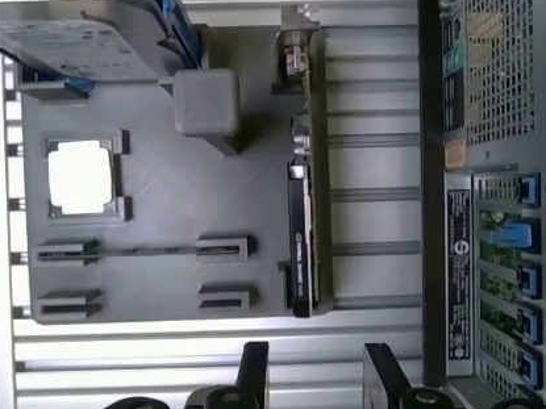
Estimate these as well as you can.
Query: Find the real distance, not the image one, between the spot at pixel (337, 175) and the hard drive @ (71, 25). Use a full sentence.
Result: The straight-line distance between the spot at pixel (337, 175) and the hard drive @ (71, 25) is 20.1 centimetres.
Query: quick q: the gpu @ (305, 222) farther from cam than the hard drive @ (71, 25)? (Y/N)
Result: Y
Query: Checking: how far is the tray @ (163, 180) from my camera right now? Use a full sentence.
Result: The depth of the tray @ (163, 180) is 37.0 centimetres.
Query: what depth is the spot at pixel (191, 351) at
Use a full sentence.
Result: The distance from the camera to the spot at pixel (191, 351) is 38.2 centimetres.
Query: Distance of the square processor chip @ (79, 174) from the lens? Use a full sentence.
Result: The estimated depth of the square processor chip @ (79, 174) from the camera is 35.7 centimetres.
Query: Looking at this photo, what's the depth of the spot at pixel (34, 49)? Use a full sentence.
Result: The estimated depth of the spot at pixel (34, 49) from the camera is 28.7 centimetres.
